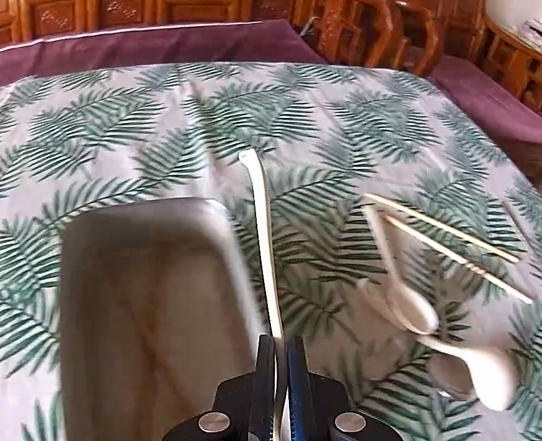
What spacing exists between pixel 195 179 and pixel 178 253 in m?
0.10

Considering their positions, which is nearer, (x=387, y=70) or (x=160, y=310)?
(x=160, y=310)

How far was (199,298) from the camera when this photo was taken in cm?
28.0

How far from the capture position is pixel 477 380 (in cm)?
24.7

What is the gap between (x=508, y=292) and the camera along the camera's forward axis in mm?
337

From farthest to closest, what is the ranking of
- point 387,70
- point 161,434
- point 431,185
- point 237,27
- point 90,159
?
point 237,27
point 387,70
point 431,185
point 90,159
point 161,434

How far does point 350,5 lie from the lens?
32.97 inches

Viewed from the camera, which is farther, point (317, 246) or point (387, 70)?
point (387, 70)

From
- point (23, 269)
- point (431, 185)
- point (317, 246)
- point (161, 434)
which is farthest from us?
point (431, 185)

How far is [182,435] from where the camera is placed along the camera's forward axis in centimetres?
7.2

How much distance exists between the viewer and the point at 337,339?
27.5 cm

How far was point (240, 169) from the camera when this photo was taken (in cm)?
39.7

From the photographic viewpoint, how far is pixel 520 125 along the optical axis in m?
0.95

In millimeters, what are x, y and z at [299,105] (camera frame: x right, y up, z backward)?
(39, 162, -521)

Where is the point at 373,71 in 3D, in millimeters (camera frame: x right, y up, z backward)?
(191, 285, -670)

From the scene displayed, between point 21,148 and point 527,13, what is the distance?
2.09 metres

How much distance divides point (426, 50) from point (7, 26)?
120.3 cm

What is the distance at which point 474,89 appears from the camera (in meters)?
1.03

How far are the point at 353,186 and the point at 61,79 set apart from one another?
0.46 m

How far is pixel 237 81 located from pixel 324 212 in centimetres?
28.5

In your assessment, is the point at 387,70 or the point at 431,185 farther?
the point at 387,70

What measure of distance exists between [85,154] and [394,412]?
1.273 ft

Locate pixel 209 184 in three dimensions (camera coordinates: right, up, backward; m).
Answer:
(-0.060, 0.035, -0.373)
